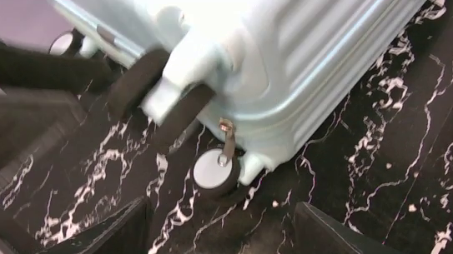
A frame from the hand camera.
tool tip to the near-corner wheel at [215, 180], distance please
(in centimeters) Answer in JSON.
Answer: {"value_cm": 19.0}
Where does the luggage at [252, 51] sit, left or right, with respect to the gripper? Answer in JSON.
Answer: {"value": "right"}
If the hand keeps moving straight where it points, how far until the fingertips are level with the luggage at [252, 51] (centimeters)? Answer in JSON.
Answer: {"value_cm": 9.7}
